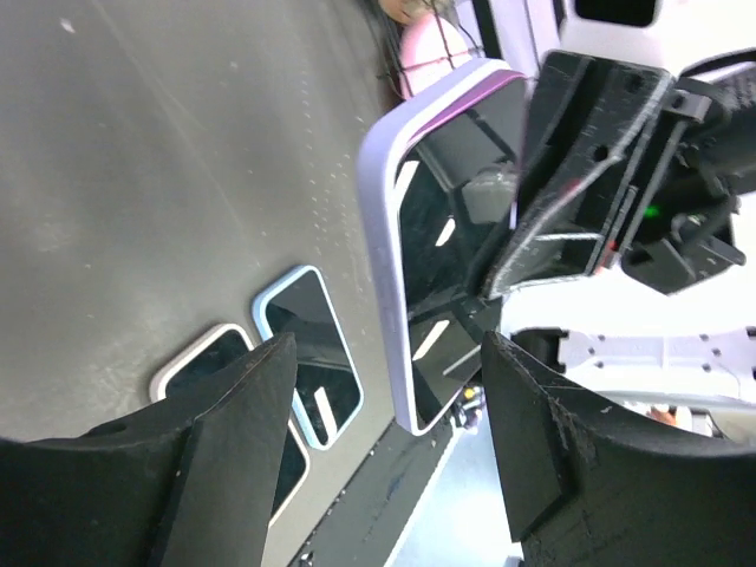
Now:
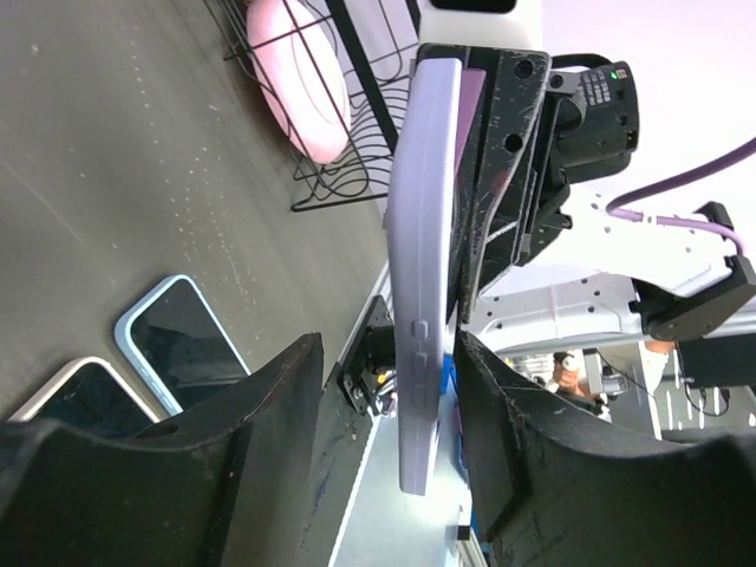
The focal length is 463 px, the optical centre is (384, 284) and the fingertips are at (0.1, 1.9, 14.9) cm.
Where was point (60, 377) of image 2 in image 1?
[209, 336]
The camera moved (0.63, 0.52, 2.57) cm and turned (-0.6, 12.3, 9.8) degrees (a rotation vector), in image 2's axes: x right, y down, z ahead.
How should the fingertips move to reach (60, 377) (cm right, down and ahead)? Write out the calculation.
Same point in image 1: (209, 336)
Lens distortion: small, but the point shifts too little to triangulate reliably
Estimated depth ~ 25.1 cm
Right of the camera ~ -17.8 cm
Down from the camera ~ 5.1 cm
Offset = (right, down, depth) - fingertips = (-17.8, 5.1, 25.1) - (0.1, 1.9, 14.9) = (-17.9, 3.2, 10.2) cm
Is that point where the fingertips would close? no
